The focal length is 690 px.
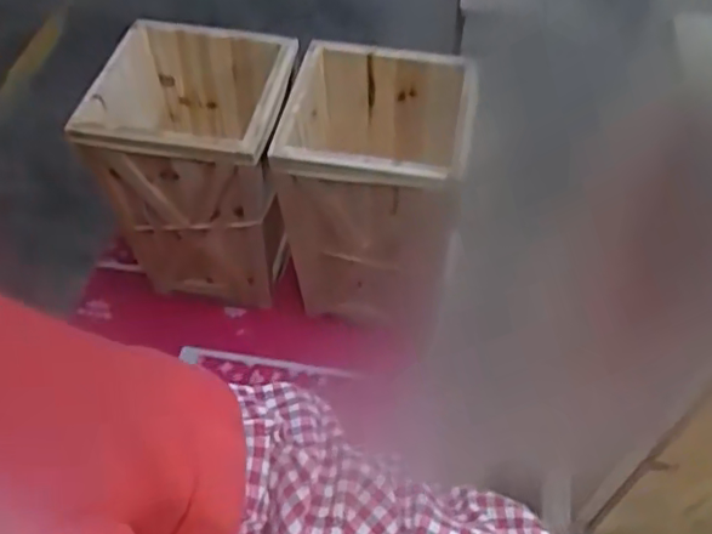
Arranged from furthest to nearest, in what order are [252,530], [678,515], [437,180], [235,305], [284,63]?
[235,305] > [284,63] > [437,180] > [678,515] > [252,530]

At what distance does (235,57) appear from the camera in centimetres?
99.0

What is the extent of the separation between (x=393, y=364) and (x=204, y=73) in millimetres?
566

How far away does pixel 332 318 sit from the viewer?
1.183 m

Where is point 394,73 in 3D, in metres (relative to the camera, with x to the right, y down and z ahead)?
(0.056, -0.278, 0.989)

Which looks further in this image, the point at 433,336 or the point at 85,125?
the point at 433,336

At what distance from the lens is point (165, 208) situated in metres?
0.974

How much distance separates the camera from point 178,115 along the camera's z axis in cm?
114.7

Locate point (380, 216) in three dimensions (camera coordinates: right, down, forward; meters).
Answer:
(0.033, -0.068, 0.928)

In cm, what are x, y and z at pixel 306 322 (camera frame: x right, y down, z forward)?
(-8.7, 9.6, 120.5)

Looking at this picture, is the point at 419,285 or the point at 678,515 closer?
the point at 678,515

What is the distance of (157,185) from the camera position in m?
0.941

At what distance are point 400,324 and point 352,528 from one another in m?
0.811

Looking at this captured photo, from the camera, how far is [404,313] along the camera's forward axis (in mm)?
1089

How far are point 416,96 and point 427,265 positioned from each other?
0.828 ft

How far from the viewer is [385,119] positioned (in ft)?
3.434

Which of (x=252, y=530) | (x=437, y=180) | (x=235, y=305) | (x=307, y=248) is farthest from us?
(x=235, y=305)

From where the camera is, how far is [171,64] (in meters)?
1.034

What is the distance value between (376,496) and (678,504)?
0.392m

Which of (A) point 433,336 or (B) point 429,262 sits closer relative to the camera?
(B) point 429,262

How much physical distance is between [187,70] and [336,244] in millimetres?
345

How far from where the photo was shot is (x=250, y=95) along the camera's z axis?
41.89 inches

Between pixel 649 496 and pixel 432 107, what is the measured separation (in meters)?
0.657
